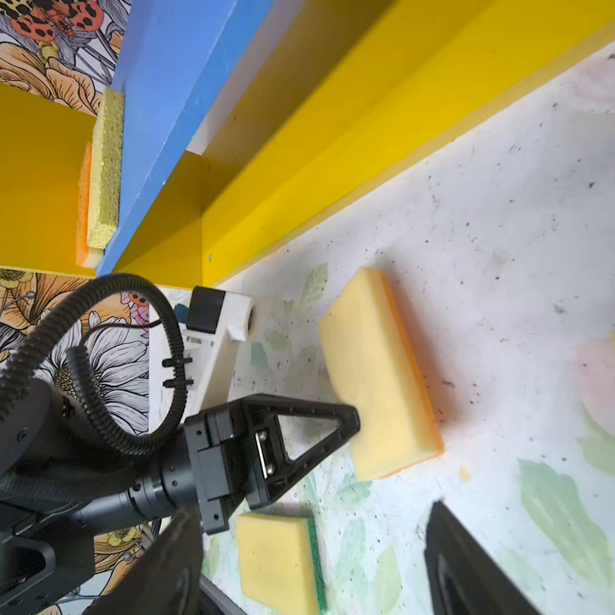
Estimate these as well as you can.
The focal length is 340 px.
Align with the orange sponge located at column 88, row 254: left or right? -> Left
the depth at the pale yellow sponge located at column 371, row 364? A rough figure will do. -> 218 mm
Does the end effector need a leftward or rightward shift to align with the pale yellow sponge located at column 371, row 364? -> Right
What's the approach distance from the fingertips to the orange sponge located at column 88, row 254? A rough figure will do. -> 299 mm
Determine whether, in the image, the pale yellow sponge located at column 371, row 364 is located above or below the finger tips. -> Above
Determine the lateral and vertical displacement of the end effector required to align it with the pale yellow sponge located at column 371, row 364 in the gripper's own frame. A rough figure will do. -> Right: 39 mm, then down: 31 mm
